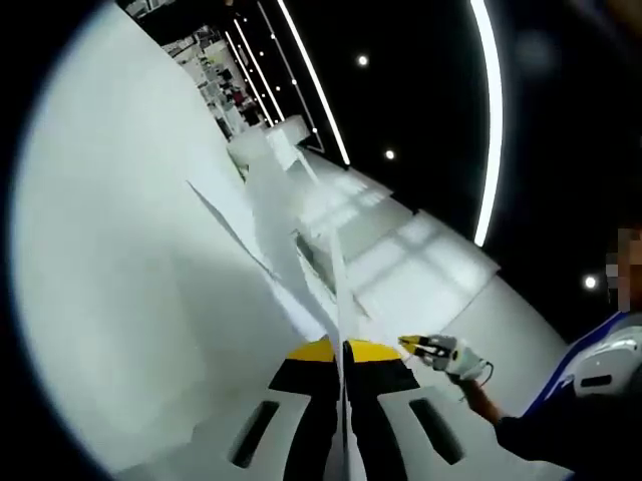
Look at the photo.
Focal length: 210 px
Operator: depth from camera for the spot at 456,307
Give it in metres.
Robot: I'd estimate 2.252 metres.
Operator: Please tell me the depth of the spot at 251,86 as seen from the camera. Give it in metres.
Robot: The depth is 4.967 metres.
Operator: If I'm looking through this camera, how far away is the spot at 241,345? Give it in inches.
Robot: Maybe 4.4 inches.
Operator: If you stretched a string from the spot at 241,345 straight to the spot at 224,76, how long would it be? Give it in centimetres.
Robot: About 741.9 centimetres.
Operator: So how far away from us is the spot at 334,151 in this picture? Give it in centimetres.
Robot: Roughly 519.9 centimetres from the viewpoint.
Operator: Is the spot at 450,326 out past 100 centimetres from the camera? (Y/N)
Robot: Y
